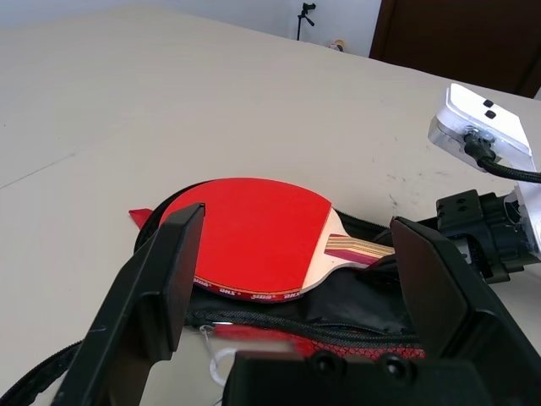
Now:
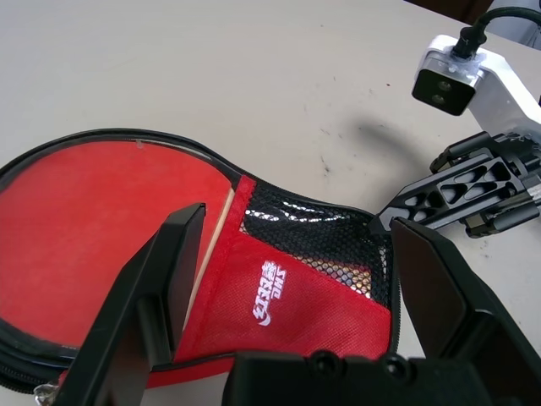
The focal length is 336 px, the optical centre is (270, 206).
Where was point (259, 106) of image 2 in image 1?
[336, 159]
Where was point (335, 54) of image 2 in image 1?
[395, 120]
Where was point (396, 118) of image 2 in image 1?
[452, 166]
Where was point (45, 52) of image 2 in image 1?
[183, 126]
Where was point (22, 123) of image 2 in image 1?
[173, 170]
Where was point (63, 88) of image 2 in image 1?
[197, 148]
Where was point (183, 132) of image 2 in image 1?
[280, 176]
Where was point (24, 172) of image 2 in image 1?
[180, 198]
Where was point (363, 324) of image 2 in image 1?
hidden
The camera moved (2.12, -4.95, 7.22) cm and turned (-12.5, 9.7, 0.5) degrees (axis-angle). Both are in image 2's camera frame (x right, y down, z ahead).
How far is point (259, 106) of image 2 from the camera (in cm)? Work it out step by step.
In image 1: (336, 159)
Lens distortion: small
Corrected for the turn = (336, 159) rotated by (12.5, -9.7, -0.5) degrees = (279, 82)
Shift in y = 82 − 106 = -24 px
Pixels from centre = 82 − 206 = -124 px
Depth = (focal length × move down − pixels from centre × move ahead) / shift = (336 × (-4.95) − (-124) × 7.22) / (-24) = (-1663.2 − (-895.28)) / (-24) = -767.92 / (-24) = 32.0 cm
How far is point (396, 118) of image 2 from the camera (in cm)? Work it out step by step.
In image 1: (452, 166)
Lens distortion: small
Corrected for the turn = (452, 166) rotated by (12.5, -9.7, -0.5) degrees = (390, 93)
Shift in y = 93 − 118 = -25 px
Pixels from centre = 93 − 206 = -113 px
Depth = (focal length × move down − pixels from centre × move ahead) / shift = (336 × (-4.95) − (-113) × 7.22) / (-25) = (-1663.2 − (-815.86)) / (-25) = -847.34 / (-25) = 33.9 cm
